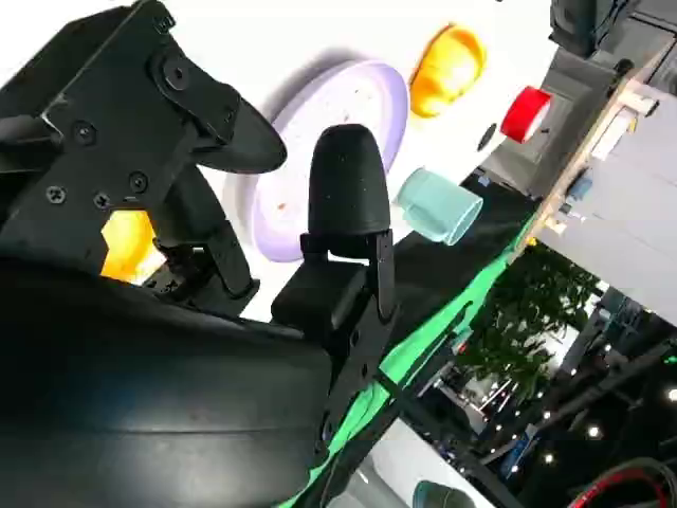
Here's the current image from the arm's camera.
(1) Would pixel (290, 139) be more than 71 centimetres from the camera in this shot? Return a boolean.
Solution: False
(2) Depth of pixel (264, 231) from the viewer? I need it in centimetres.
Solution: Roughly 34.1 centimetres from the viewpoint.
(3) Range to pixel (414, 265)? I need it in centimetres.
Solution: Looks like 101.9 centimetres.
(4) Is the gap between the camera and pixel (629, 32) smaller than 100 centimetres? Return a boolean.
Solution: False
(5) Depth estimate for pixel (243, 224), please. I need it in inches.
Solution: The camera is 12.9 inches from pixel (243, 224).
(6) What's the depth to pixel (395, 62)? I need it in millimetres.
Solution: About 378 millimetres from the camera.
